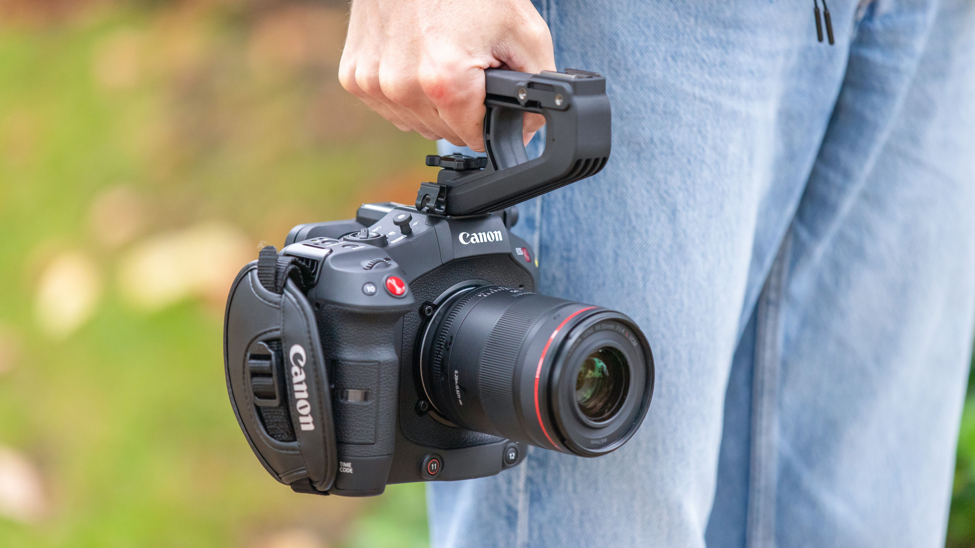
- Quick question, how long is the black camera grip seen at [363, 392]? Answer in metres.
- 0.093 meters
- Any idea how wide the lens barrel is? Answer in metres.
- 0.075 meters
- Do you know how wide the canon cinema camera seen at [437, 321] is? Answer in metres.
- 0.167 meters
